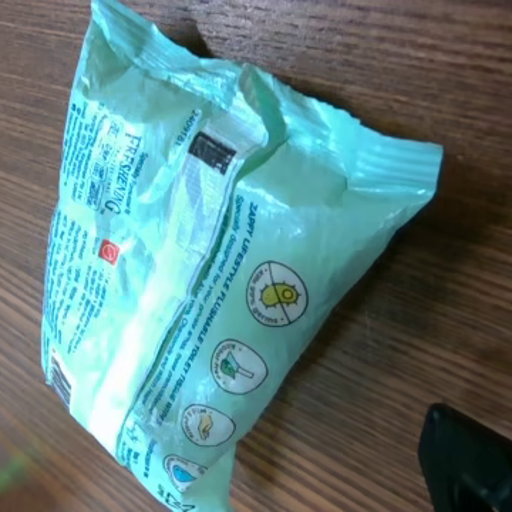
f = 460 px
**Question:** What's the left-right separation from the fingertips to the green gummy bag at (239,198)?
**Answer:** 7 mm to the right.

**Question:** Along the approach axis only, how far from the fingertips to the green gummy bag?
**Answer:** 7 mm.

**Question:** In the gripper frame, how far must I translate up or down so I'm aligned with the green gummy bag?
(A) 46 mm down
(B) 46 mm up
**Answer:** (B) 46 mm up

